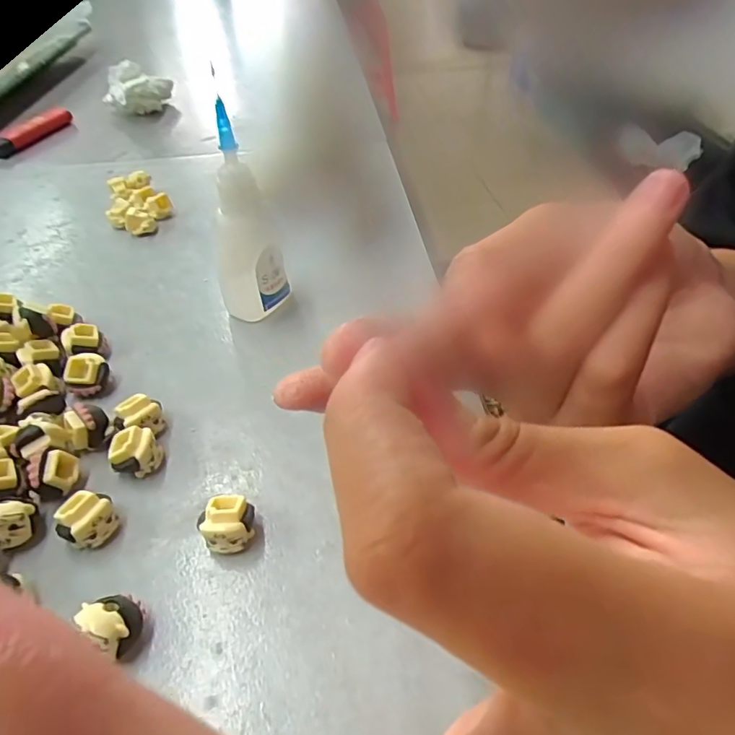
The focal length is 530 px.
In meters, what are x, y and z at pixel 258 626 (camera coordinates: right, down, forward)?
(-0.031, 0.073, 0.149)

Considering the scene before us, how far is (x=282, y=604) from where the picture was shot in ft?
0.502

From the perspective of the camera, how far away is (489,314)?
13.4 centimetres

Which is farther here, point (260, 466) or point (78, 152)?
point (78, 152)

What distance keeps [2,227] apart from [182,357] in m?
0.181

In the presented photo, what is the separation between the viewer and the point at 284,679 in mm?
139

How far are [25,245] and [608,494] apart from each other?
0.333 m

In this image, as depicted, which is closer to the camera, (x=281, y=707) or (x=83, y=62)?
(x=281, y=707)

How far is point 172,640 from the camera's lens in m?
0.147

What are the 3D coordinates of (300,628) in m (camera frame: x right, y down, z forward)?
(-0.019, 0.073, 0.148)

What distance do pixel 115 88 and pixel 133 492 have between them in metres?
0.411

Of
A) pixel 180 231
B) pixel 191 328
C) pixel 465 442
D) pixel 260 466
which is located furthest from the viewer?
pixel 180 231

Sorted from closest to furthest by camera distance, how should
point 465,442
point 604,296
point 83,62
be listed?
point 465,442 → point 604,296 → point 83,62

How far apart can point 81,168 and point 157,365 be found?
242 millimetres

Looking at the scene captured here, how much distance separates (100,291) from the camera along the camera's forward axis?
0.877ft

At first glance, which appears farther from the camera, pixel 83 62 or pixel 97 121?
pixel 83 62

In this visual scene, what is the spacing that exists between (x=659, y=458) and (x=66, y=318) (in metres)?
0.235

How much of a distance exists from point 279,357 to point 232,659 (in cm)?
12.1

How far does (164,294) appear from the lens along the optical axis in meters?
0.266

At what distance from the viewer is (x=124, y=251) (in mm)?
299

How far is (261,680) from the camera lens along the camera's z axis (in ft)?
0.456

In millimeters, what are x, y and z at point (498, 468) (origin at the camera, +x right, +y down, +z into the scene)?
(23, 18, 93)

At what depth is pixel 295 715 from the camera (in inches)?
5.24
